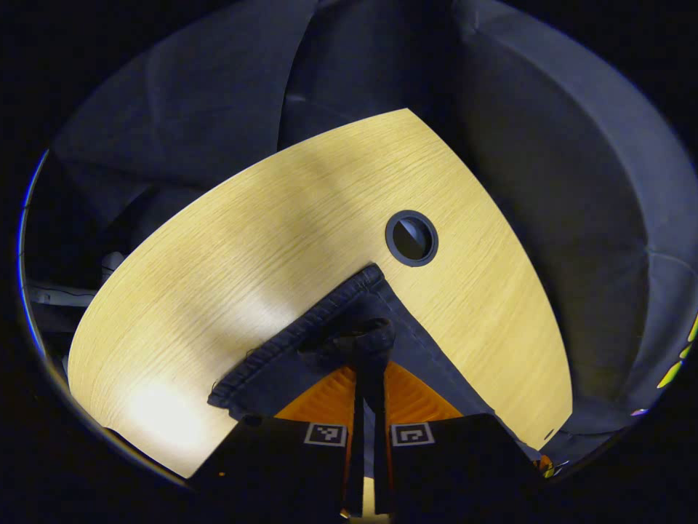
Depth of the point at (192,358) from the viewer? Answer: approximately 12.2 centimetres
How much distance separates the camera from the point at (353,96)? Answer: approximately 29.5 centimetres
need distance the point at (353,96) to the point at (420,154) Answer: approximately 21.2 centimetres
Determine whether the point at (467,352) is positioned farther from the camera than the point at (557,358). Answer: nope
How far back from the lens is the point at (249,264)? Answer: approximately 14.8 centimetres
